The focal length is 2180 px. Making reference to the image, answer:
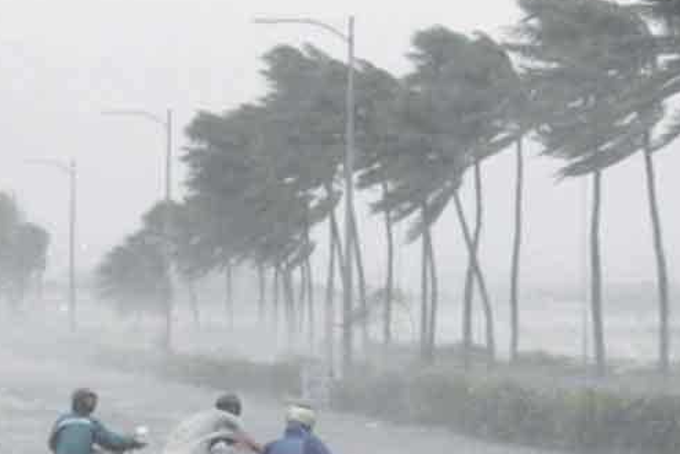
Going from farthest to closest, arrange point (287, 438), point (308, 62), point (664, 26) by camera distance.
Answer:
1. point (308, 62)
2. point (664, 26)
3. point (287, 438)

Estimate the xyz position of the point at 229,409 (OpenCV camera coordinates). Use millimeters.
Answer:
(-999, 1649, 19774)

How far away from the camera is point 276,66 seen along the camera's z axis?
69.9 metres

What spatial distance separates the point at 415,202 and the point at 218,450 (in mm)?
43496

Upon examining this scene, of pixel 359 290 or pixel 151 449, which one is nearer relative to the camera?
pixel 151 449

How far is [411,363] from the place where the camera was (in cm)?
5925

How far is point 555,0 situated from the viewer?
50.4m

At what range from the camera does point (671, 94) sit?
44.7 metres

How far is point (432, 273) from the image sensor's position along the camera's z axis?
65.4 metres

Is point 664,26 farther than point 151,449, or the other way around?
point 664,26

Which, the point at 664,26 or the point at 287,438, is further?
the point at 664,26

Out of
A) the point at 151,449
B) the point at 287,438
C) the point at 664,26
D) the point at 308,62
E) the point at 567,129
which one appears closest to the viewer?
the point at 287,438

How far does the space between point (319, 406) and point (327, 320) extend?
5.76 m

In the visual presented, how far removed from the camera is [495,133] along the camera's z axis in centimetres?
5821

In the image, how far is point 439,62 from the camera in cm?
5980

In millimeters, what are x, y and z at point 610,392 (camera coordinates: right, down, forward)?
(4253, 2604, 34410)

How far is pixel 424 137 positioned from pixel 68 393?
12.5 metres

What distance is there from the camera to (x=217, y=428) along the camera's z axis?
63.9 ft

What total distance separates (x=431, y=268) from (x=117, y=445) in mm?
45654

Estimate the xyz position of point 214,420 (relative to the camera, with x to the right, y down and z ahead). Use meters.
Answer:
(-1.12, 1.72, 19.45)

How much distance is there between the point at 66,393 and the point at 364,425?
69.6 ft

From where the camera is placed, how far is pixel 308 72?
6858 centimetres

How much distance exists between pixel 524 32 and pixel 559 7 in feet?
10.2
